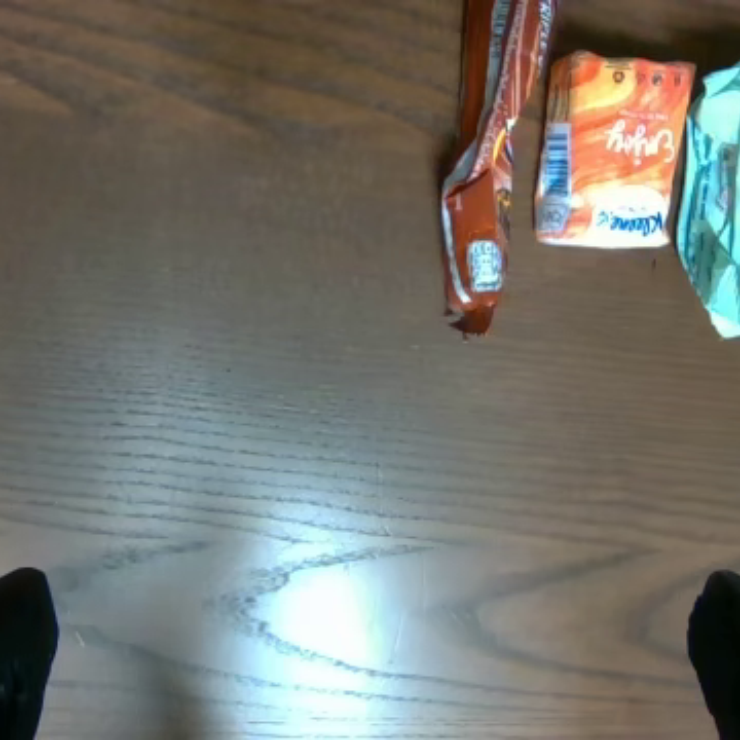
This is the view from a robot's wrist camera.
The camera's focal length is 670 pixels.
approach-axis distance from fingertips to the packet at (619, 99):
206 millimeters
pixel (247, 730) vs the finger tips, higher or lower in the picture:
Lower
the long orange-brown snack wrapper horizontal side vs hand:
Right
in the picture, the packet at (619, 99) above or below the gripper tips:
Above
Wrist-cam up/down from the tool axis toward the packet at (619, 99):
Up
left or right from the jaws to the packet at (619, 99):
Right
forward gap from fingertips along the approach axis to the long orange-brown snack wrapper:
204 millimeters
